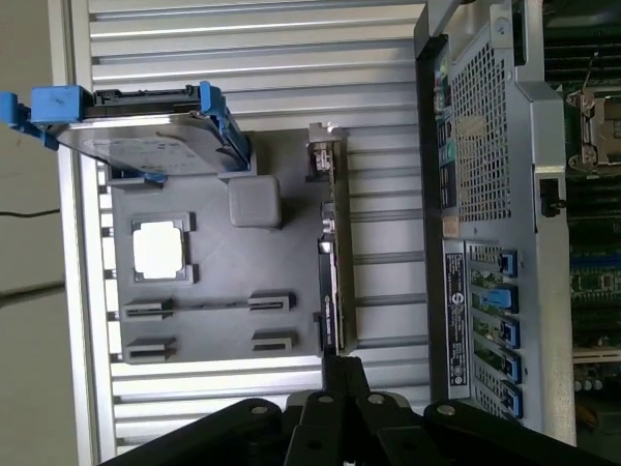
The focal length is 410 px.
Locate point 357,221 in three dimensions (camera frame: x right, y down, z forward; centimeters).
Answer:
(4.4, -1.1, 37.9)

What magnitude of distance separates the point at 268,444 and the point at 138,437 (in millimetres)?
351

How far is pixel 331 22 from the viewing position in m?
0.382

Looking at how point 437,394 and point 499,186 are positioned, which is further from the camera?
point 437,394

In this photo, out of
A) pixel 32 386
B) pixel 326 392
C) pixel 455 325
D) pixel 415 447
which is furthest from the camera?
pixel 32 386

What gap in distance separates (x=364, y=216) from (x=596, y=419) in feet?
0.817

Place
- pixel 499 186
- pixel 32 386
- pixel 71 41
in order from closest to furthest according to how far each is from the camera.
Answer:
pixel 499 186
pixel 71 41
pixel 32 386

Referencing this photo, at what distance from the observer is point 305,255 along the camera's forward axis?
1.226 feet

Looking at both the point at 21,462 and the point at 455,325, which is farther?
the point at 21,462

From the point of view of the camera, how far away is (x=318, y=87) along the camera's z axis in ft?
1.252

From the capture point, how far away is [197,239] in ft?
1.221

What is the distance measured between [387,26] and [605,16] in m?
0.183

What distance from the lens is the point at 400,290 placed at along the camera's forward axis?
379 millimetres

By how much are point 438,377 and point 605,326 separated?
0.508 ft

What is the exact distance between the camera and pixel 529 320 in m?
0.218

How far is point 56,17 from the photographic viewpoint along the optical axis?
38.2 centimetres

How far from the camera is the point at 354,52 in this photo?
1.251ft

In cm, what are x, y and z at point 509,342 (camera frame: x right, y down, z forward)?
(11.6, 6.4, 23.4)

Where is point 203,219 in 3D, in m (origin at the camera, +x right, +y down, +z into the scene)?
(-0.097, -0.013, 0.372)

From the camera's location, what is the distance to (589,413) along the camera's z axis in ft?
1.058

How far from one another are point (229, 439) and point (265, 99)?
33.5 centimetres

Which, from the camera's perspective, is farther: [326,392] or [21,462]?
[21,462]

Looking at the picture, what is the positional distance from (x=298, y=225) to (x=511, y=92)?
0.204m
